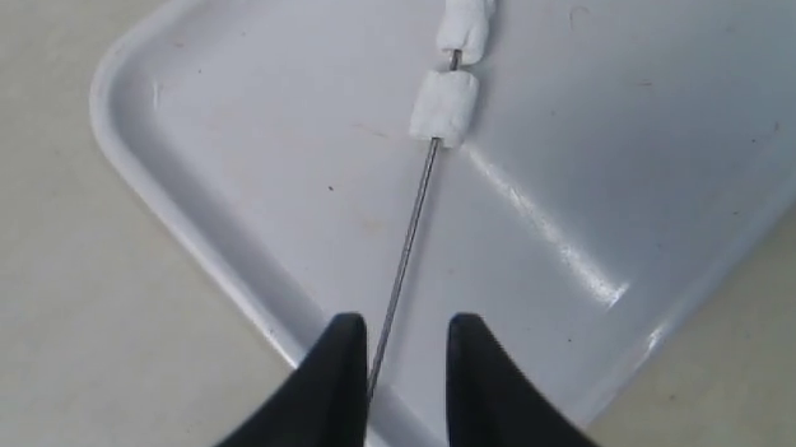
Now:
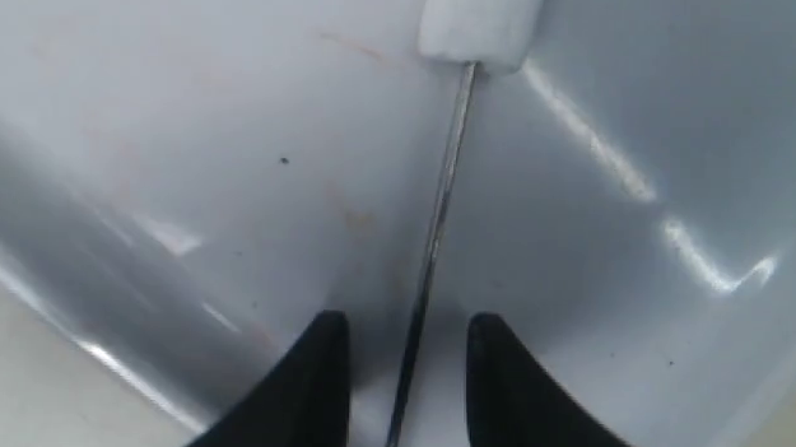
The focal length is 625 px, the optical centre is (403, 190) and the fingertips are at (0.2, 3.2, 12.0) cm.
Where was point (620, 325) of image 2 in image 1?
[527, 311]
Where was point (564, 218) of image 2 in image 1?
[489, 238]
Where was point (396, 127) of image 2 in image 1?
[389, 175]
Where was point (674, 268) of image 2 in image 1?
[566, 277]
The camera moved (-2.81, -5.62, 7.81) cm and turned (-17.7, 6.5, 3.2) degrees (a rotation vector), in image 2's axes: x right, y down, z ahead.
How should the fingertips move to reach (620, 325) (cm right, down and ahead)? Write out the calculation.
Match in image 1: (527, 311)
Lens distortion: small
With the camera's turn undone = (527, 311) rotated by (17.7, -6.5, -3.2) degrees = (454, 111)
Shift in y = 111 - 325 = -214 px
Pixels from centre = 111 - 190 = -79 px
Depth = (focal length · move down - pixels from centre · move ahead) / shift = (625 · (-5.62) - (-79) · 7.81) / (-214) = (-3512.5 - (-616.99)) / (-214) = -2895.51 / (-214) = 13.5 cm
Right of the camera = (x - centre x) · depth / focal length = (620 - 403) · 13.5 / 625 = 4.7 cm
Down from the camera = (y - centre y) · depth / focal length = (325 - 190) · 13.5 / 625 = 2.9 cm
From the fingertips = (right, down, depth) - fingertips = (4.7, 2.9, 13.5) - (0.2, 3.2, 12.0) = (4.5, -0.3, 1.5) cm
Would the fingertips close on that exact spot? no
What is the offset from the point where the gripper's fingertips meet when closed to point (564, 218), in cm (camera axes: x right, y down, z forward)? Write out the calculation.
Match in image 1: (489, 238)
Lens distortion: small
With the camera's turn undone = (489, 238) rotated by (17.7, -6.5, -3.2) degrees = (415, 39)
Shift in y = 39 - 218 = -179 px
Pixels from centre = 39 - 190 = -151 px
Depth = (focal length · move down - pixels from centre · move ahead) / shift = (625 · (-5.62) - (-151) · 7.81) / (-179) = (-3512.5 - (-1179.31)) / (-179) = -2333.19 / (-179) = 13.0 cm
Right of the camera = (x - centre x) · depth / focal length = (564 - 403) · 13.0 / 625 = 3.3 cm
Down from the camera = (y - centre y) · depth / focal length = (218 - 190) · 13.0 / 625 = 0.6 cm
From the fingertips = (right, down, depth) - fingertips = (3.3, 0.6, 13.0) - (0.2, 3.2, 12.0) = (3.1, -2.6, 1.0) cm
Would the fingertips close on that exact spot? no
